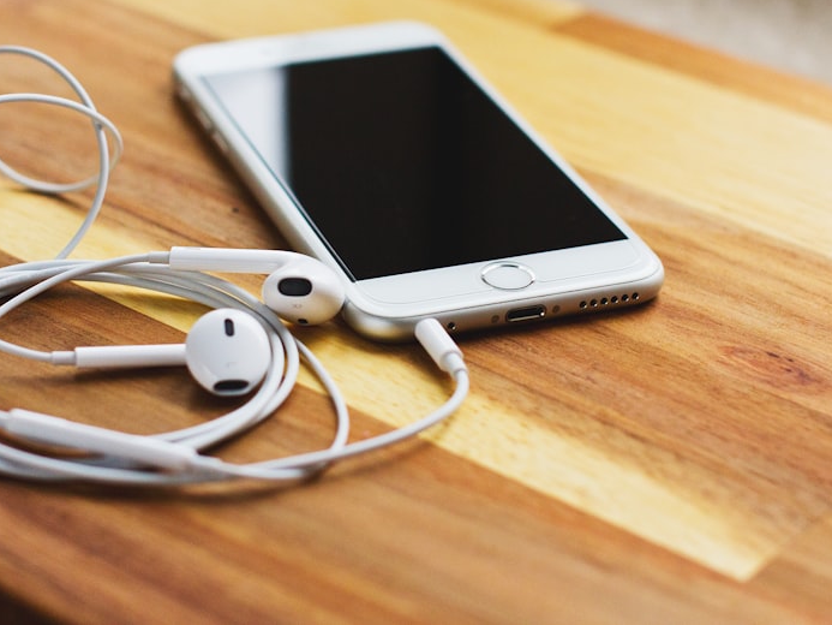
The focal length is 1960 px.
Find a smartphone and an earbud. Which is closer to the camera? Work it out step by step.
Smartphone: pixel (411, 180), depth ≈ 45.0 cm
Earbud: pixel (204, 353), depth ≈ 38.3 cm
Compare the depths: 38.3 < 45.0
Answer: earbud
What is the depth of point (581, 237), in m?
0.428
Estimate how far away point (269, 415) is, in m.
0.383
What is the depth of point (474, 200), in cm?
43.9
